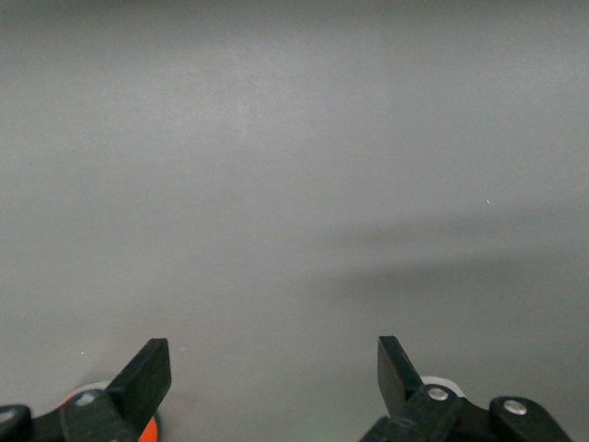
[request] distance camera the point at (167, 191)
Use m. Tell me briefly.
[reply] 0.559 m or so.
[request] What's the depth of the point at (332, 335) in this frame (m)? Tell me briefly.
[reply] That's 0.590 m.
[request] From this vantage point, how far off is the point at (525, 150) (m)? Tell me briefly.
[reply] About 0.513 m from the camera.
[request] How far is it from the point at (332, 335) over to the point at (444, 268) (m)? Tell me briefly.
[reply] I get 0.210 m.
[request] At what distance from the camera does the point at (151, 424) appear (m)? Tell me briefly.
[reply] Its depth is about 0.629 m.
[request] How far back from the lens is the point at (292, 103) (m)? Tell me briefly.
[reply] The point at (292, 103) sits about 0.521 m away.
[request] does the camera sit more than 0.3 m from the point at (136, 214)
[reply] yep
